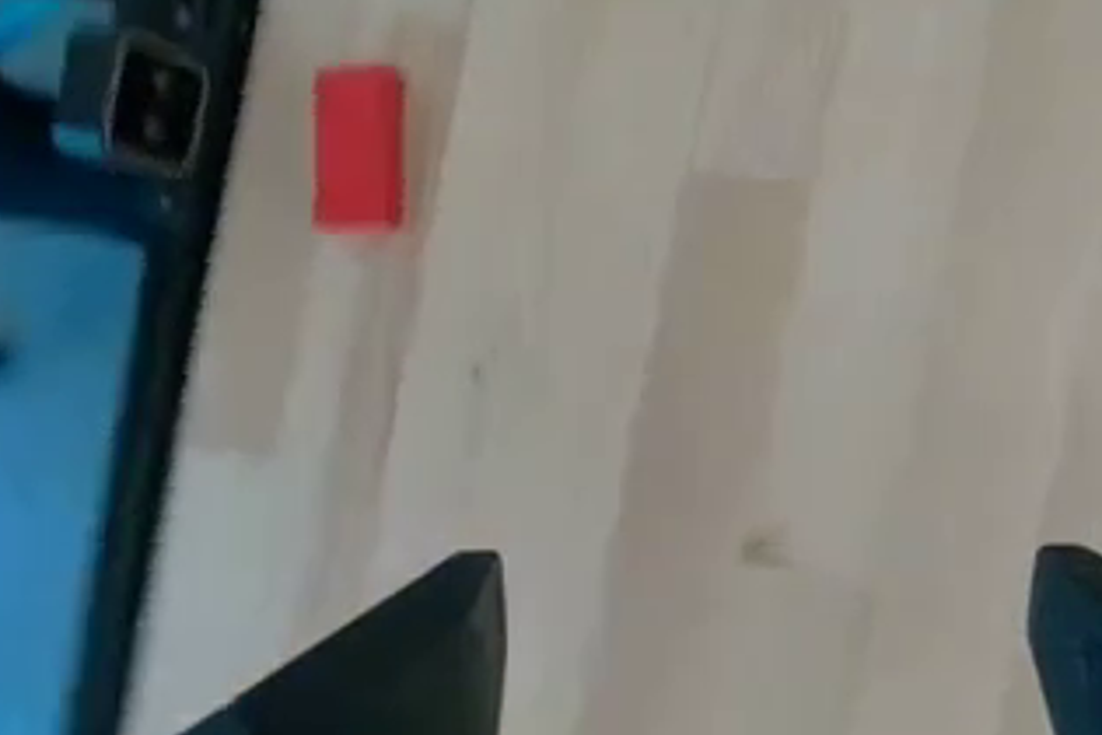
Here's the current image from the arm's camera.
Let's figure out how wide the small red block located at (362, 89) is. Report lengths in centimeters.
around 3.5 cm

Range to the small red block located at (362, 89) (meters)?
around 0.435 m

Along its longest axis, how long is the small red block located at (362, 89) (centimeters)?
around 6.5 cm

